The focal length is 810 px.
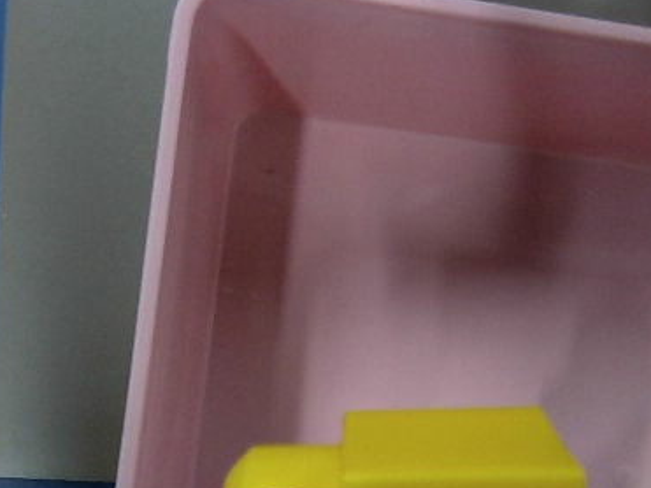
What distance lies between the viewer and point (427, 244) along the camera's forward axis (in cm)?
28.6

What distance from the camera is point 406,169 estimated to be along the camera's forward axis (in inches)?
11.26

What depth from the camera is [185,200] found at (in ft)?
0.650

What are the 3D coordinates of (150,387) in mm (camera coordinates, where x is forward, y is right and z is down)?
(184, -40, 33)

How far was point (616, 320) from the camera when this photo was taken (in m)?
0.290

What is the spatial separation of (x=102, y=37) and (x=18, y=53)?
1.12 inches

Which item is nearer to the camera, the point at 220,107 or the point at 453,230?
the point at 220,107

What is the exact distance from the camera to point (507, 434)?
0.147 meters

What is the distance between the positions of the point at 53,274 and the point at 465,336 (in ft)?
0.472

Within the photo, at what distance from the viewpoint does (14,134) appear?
0.912 feet

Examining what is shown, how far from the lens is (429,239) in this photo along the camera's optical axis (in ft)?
0.937

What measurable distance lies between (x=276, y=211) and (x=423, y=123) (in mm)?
58

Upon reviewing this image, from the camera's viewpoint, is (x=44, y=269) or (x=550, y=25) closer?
(x=550, y=25)

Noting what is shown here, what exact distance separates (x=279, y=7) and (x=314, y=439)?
0.149 metres

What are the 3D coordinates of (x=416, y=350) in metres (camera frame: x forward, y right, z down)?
(0.284, 0.032, 0.037)

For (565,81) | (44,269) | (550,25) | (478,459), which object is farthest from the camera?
(44,269)

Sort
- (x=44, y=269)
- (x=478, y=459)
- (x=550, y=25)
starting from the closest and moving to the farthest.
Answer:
(x=478, y=459) → (x=550, y=25) → (x=44, y=269)

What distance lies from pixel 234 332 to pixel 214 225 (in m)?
0.038

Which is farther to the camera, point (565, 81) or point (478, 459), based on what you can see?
point (565, 81)

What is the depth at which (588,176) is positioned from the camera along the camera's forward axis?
0.291m

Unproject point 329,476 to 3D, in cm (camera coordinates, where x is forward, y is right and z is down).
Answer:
(15.0, 0.1, 4.4)

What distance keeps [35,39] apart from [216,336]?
0.117 metres

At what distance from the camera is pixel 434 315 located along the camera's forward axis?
0.934 feet
